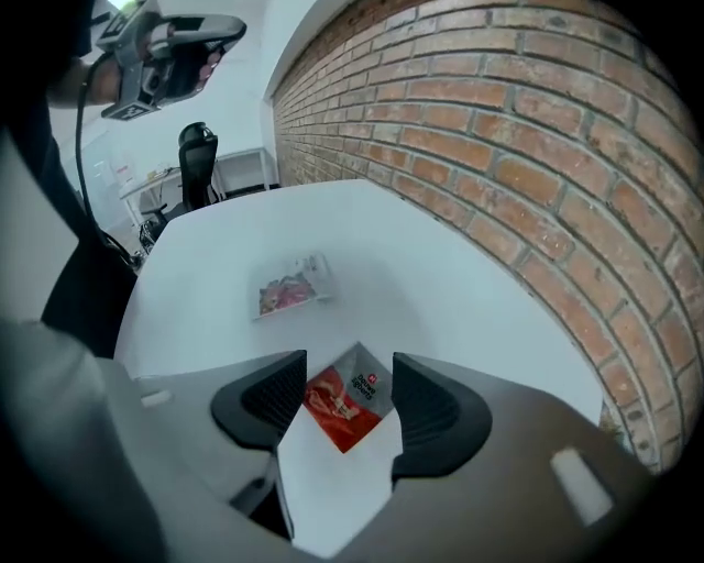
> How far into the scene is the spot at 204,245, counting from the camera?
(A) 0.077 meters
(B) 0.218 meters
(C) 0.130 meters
B
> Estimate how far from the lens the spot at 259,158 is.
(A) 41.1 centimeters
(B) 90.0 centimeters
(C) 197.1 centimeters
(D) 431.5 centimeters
C
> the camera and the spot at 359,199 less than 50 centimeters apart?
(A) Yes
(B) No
A
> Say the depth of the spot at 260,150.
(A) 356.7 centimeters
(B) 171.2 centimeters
B
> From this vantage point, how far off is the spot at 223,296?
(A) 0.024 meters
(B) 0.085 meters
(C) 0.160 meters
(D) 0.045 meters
C
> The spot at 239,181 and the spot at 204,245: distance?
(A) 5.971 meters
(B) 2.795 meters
B
